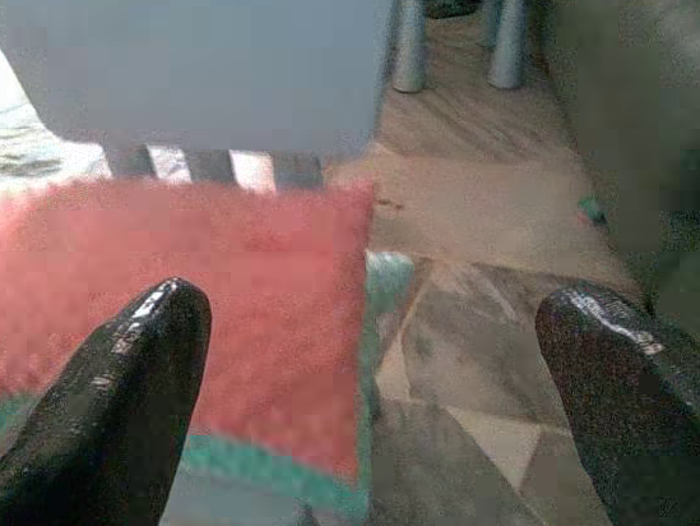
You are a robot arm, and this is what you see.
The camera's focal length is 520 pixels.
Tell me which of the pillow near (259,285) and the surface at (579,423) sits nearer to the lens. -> the surface at (579,423)
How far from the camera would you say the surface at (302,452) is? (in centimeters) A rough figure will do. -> around 35 centimeters
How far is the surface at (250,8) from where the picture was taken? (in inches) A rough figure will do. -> around 16 inches
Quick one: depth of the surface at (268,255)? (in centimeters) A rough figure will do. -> around 41 centimeters
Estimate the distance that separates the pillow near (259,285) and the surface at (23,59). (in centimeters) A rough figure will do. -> around 32 centimeters
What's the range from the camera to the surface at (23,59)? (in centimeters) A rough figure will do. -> around 47 centimeters
